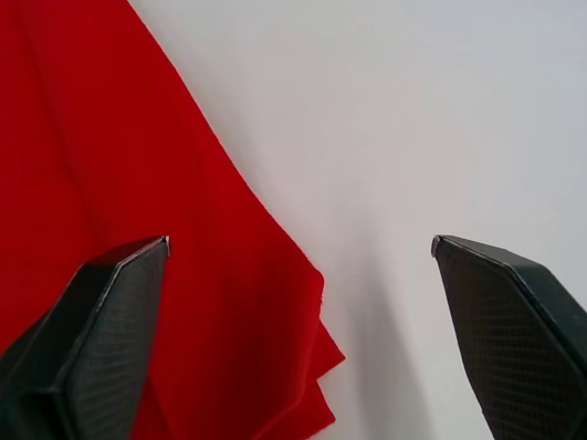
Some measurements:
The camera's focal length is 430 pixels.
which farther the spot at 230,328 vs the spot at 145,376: The spot at 230,328.
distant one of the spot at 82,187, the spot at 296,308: The spot at 82,187.
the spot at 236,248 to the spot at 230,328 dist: 0.023 m.
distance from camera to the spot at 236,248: 0.120 m.
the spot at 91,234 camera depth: 0.130 m.
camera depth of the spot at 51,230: 0.130 m.
